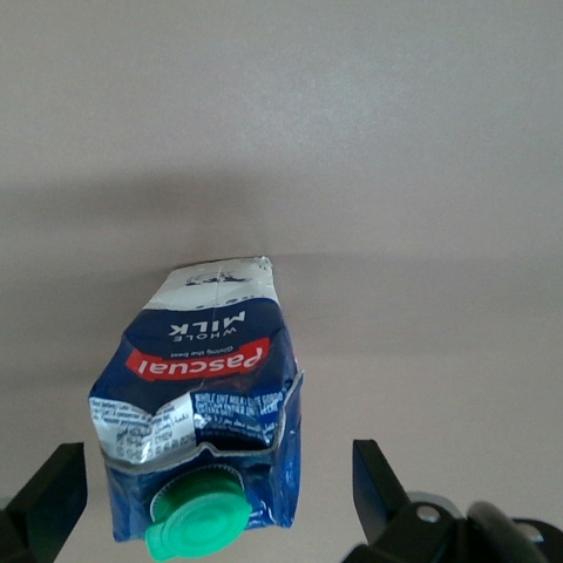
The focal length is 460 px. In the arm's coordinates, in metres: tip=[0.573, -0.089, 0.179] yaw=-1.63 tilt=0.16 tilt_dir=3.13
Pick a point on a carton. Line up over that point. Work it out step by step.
Carton: at (205, 387)
Spot straight below the gripper: (219, 448)
Offset right in the image ≈ -0.003 m
Offset up in the image ≈ 0.030 m
Image right, in the arm's axes = (cos(yaw), sin(yaw)) = (cos(-1.63), sin(-1.63)) = (-0.059, -0.998)
Image up, in the arm's axes = (-sin(yaw), cos(yaw)) = (0.998, -0.059)
Move = offset right * image right + offset up * image up = -0.003 * (-0.059, -0.998) + 0.030 * (0.998, -0.059) = (0.030, 0.001) m
Goal = tip + move = (0.573, -0.089) + (0.030, 0.001) = (0.603, -0.088) m
Length of the move = sqrt(0.030^2 + 0.001^2) = 0.030 m
Lined up already (within 0.02 m)? 0.030 >= 0.02, so no
